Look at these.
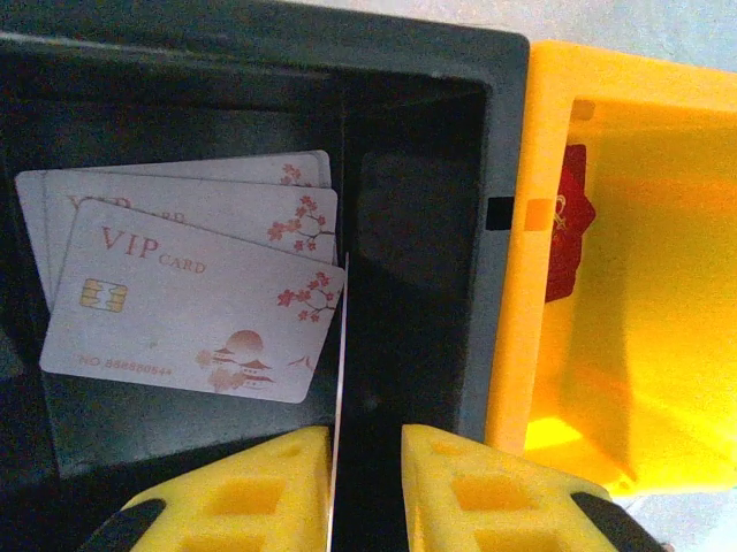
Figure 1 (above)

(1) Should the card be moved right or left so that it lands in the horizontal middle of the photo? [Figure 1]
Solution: Right.
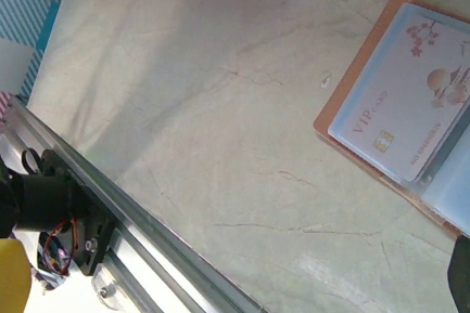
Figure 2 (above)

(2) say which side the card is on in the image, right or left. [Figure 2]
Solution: Right.
